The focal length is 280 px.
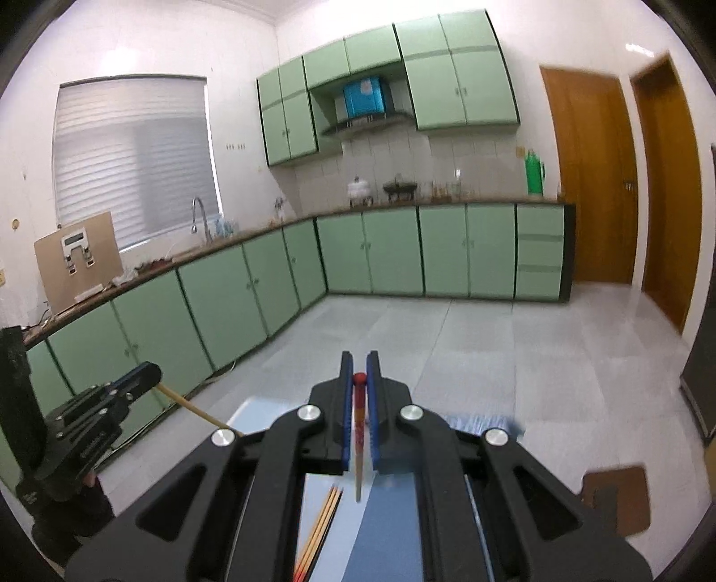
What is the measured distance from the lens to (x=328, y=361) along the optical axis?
163.5 cm

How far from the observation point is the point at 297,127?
220.7cm

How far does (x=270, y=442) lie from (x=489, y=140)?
260.3cm

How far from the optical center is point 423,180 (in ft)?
7.748

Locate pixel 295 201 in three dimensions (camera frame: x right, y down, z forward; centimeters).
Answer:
(-72.7, -103.9, 296.1)

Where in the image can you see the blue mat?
(384, 537)

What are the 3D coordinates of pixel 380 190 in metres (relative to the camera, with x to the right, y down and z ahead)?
(0.211, -1.012, 2.586)

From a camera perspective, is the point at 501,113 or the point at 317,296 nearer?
the point at 501,113

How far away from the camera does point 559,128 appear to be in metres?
1.574

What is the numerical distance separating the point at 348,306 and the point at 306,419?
7.541 feet

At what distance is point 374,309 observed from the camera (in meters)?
2.223

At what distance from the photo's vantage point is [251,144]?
230.6cm

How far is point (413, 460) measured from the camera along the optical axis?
0.205 ft

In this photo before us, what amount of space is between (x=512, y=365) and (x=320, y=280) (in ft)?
5.923

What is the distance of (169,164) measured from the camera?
1600 mm

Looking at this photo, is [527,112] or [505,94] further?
[527,112]

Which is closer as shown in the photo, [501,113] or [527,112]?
[501,113]

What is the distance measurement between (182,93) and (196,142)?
520 millimetres

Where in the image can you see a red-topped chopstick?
(359, 430)

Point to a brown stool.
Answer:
(617,492)
